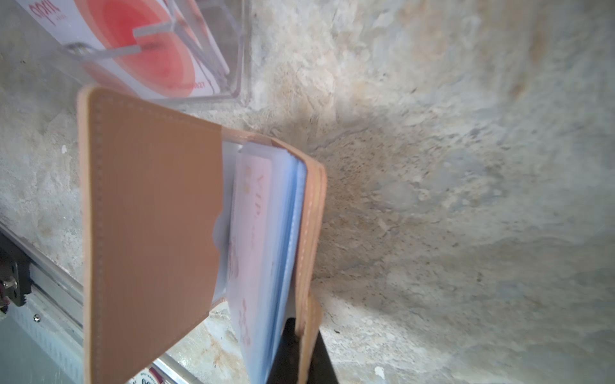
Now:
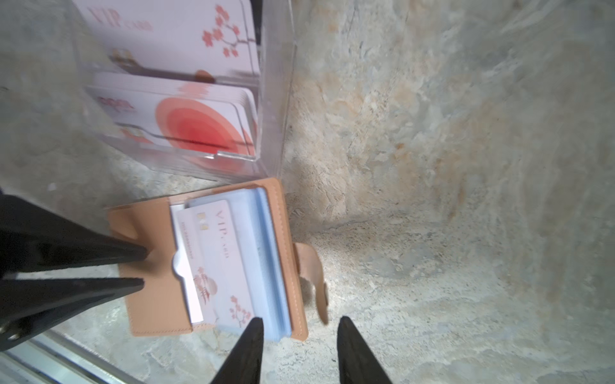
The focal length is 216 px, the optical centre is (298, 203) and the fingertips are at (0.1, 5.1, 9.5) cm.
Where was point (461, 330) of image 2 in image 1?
[544, 294]
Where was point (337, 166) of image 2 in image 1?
[318, 54]
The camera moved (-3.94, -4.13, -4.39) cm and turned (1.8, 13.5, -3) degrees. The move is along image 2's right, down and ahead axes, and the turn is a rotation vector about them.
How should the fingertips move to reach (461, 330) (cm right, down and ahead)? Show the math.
Match in image 1: (544, 294)
Lens distortion: small, but non-square pixels can throw off triangulation
Depth by eye ≈ 15.5 cm
Right of the camera ≈ 11.8 cm
Down from the camera ≈ 8.5 cm
Offset = (right, down, depth) − fingertips = (11.8, 8.5, 15.5) − (0.1, 5.1, 9.5) = (11.7, 3.4, 6.0) cm
Between the fingers? no
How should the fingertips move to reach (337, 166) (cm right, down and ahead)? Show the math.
Match in image 1: (318, 54)
Lens distortion: small
With the camera's turn undone = (318, 54) rotated by (-1.8, -13.5, 3) degrees = (274, 63)
Parallax in y = 63 − 166 = -103 px
Pixels from centre = 63 − 203 = -140 px
Depth = (focal length × move down − pixels from centre × move ahead) ÷ parallax = (216 × (-4.13) − (-140) × (-4.39)) ÷ (-103) = (-892.08 − 614.6) ÷ (-103) = -1506.68 ÷ (-103) = 14.6 cm
Right of the camera ≈ 2.7 cm
Down from the camera ≈ -2.3 cm
Offset = (right, down, depth) − fingertips = (2.7, -2.3, 14.6) − (0.1, 5.1, 9.5) = (2.6, -7.4, 5.1) cm
Between the fingers? no
